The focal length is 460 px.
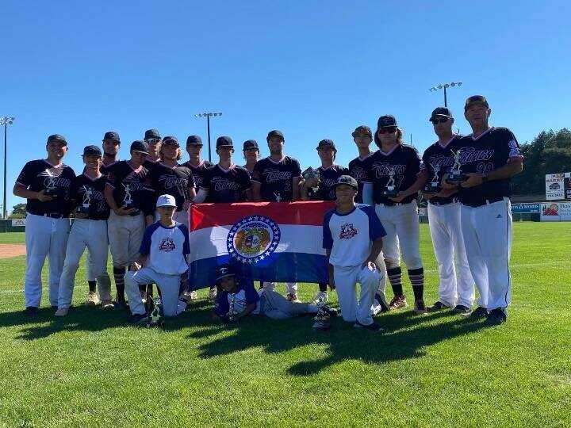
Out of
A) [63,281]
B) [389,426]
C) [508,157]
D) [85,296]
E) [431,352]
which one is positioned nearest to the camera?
[389,426]

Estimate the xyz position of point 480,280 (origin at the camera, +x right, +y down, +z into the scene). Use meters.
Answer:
(2.28, 0.78, 5.36)

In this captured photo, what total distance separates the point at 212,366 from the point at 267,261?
7.71 ft

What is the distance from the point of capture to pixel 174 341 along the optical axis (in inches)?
187

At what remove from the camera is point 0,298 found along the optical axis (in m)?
7.97

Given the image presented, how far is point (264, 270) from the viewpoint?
611 cm

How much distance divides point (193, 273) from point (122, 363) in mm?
2314

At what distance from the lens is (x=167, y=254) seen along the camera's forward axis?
19.8 feet

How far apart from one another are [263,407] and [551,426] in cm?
176

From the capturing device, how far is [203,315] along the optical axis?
599 centimetres

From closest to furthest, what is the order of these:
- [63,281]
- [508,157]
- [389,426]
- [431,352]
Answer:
[389,426], [431,352], [508,157], [63,281]

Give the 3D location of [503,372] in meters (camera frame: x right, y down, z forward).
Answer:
(1.68, 1.22, 3.51)

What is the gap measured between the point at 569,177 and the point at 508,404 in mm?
51016

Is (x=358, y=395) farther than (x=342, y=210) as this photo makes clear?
No

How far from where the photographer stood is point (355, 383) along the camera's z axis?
3414 millimetres

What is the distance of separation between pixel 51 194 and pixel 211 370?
3.68 m

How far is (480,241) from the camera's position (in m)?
5.16

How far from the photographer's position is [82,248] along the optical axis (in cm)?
652

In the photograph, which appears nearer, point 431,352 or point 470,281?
point 431,352

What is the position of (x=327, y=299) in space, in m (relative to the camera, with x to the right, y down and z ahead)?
(0.62, 1.28, 6.85)

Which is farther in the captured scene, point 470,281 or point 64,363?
point 470,281

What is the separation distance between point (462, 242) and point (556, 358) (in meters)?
2.14

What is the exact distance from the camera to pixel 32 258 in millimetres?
6305
